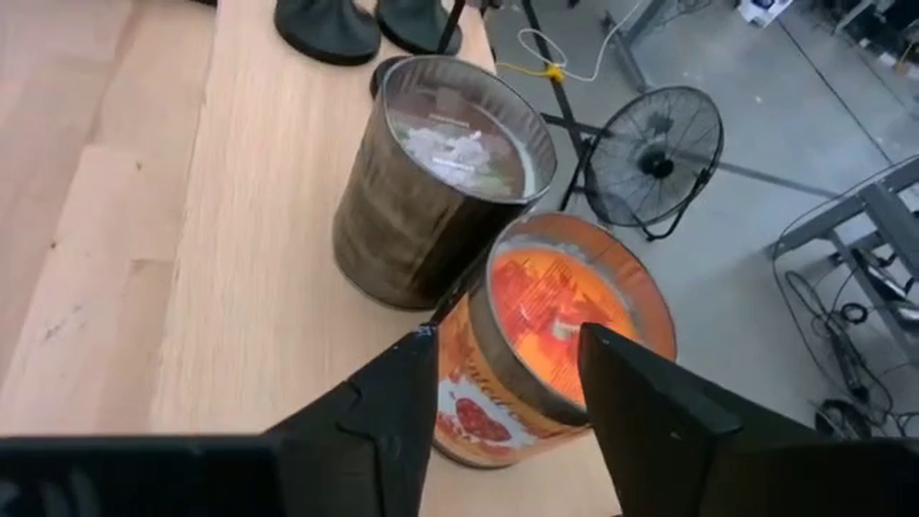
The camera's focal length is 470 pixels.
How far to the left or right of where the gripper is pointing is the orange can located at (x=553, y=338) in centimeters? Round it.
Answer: right 2 cm
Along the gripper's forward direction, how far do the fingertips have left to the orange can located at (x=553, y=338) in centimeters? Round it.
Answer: roughly 4 cm
